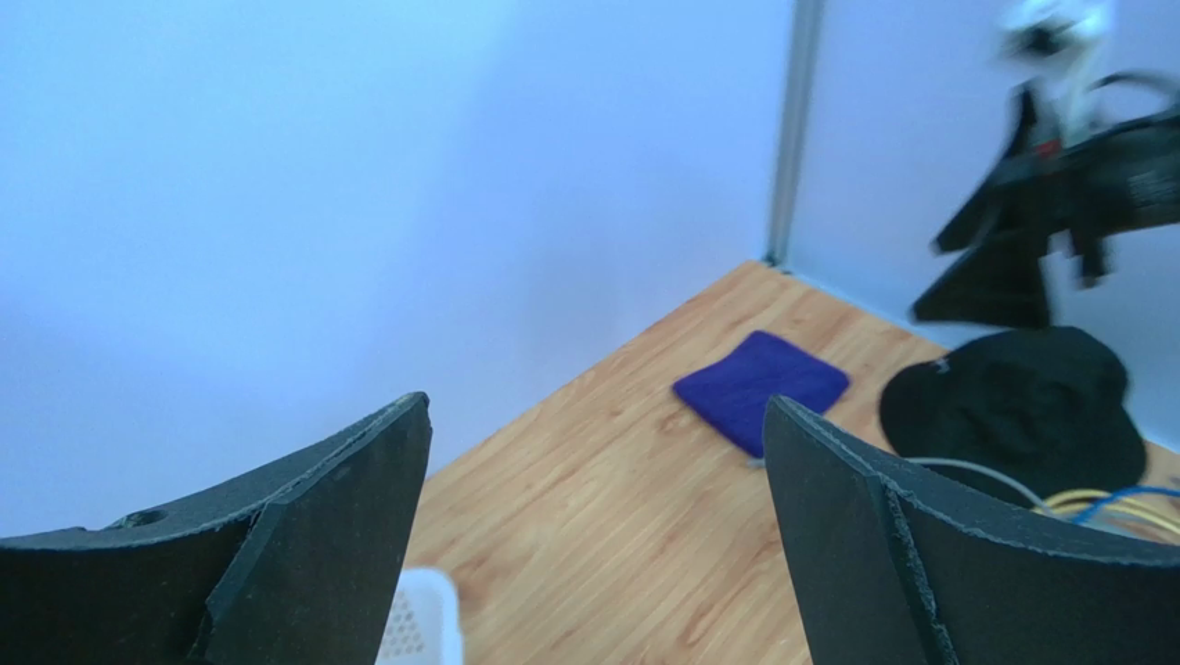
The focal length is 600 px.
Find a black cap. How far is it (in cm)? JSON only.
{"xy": [1010, 408], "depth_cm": 62.9}
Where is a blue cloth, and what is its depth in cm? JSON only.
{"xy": [767, 367], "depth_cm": 75.1}
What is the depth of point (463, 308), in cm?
61.0
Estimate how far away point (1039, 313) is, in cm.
36.1
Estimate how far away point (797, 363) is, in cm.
75.3
